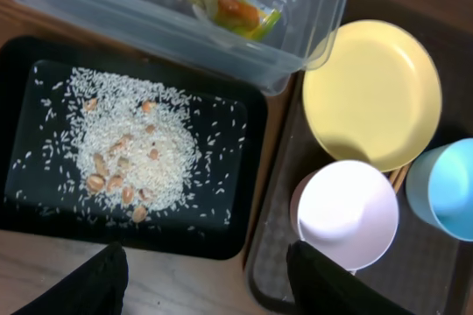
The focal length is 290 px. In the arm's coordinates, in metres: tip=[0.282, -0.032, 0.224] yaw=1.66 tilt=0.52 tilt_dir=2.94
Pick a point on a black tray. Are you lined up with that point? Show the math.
Black tray: at (189, 234)
Going straight down, the gripper lands at: (170, 195)
Gap right in the picture ≈ 0.023 m
Gap up in the picture ≈ -0.045 m
Picture right, in the arm's axes = (cos(yaw), sin(yaw)) = (cos(1.66), sin(1.66)) = (-0.089, 0.996)
Picture up, in the arm's axes = (-sin(yaw), cos(yaw)) = (-0.996, -0.089)
Move = gap right × picture right + gap up × picture up = 0.023 × (-0.089, 0.996) + (-0.045) × (-0.996, -0.089) = (0.043, 0.027) m
Target = tip + move = (0.282, -0.032) + (0.043, 0.027) = (0.325, -0.005) m
Distance to move = √(0.043² + 0.027²) = 0.051 m
Lined up (within 0.02 m)? 0.051 ≥ 0.02, so no
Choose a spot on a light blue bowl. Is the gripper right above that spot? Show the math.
Light blue bowl: at (444, 178)
Going straight down, the gripper lands at: (170, 195)
Gap right in the picture ≈ 0.358 m
Gap up in the picture ≈ 0.021 m
Picture right, in the arm's axes = (cos(yaw), sin(yaw)) = (cos(1.66), sin(1.66)) = (-0.089, 0.996)
Picture up, in the arm's axes = (-sin(yaw), cos(yaw)) = (-0.996, -0.089)
Move = gap right × picture right + gap up × picture up = 0.358 × (-0.089, 0.996) + 0.021 × (-0.996, -0.089) = (-0.053, 0.355) m
Target = tip + move = (0.282, -0.032) + (-0.053, 0.355) = (0.229, 0.323) m
Distance to move = √((-0.053)² + 0.355²) = 0.359 m
Lined up (within 0.02 m)? 0.359 ≥ 0.02, so no
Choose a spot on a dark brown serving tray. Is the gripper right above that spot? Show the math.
Dark brown serving tray: at (421, 275)
Going straight down, the gripper lands at: (170, 195)
Gap right in the picture ≈ 0.328 m
Gap up in the picture ≈ -0.106 m
Picture right, in the arm's axes = (cos(yaw), sin(yaw)) = (cos(1.66), sin(1.66)) = (-0.089, 0.996)
Picture up, in the arm's axes = (-sin(yaw), cos(yaw)) = (-0.996, -0.089)
Move = gap right × picture right + gap up × picture up = 0.328 × (-0.089, 0.996) + (-0.106) × (-0.996, -0.089) = (0.076, 0.336) m
Target = tip + move = (0.282, -0.032) + (0.076, 0.336) = (0.358, 0.304) m
Distance to move = √(0.076² + 0.336²) = 0.344 m
Lined up (within 0.02 m)? 0.344 ≥ 0.02, so no
